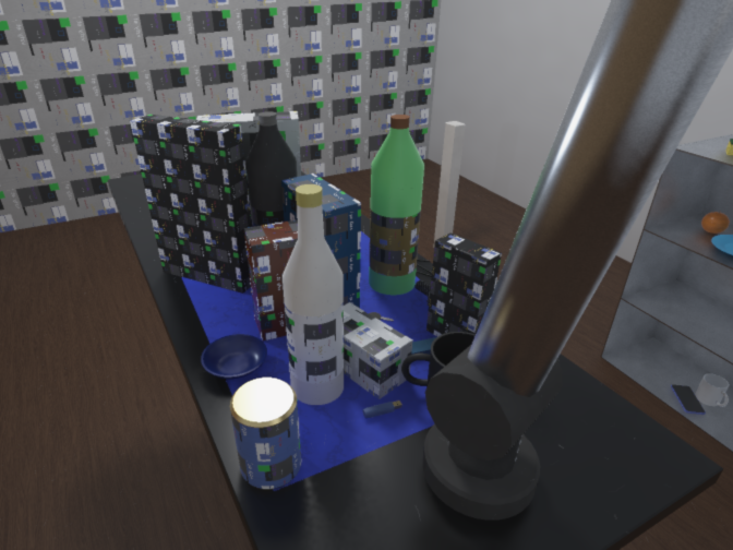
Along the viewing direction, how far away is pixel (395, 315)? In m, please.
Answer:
0.879 m
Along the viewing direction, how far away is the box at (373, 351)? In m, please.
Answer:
0.685 m
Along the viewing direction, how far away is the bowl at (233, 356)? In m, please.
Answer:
0.770 m
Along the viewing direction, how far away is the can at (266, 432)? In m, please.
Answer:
0.527 m
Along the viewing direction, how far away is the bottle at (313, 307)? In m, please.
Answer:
0.610 m
